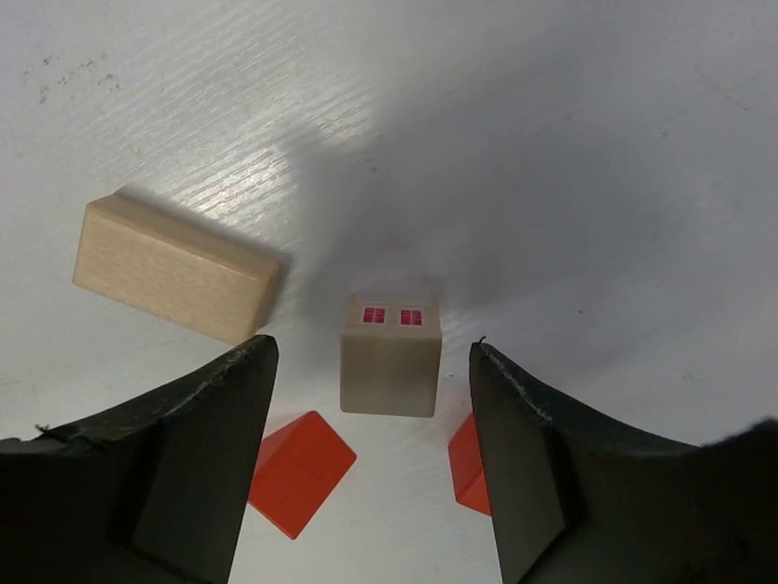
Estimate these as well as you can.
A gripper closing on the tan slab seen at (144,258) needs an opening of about 0.03 m.
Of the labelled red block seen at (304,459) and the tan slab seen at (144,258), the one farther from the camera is the labelled red block.
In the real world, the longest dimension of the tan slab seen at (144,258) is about 0.06 m.
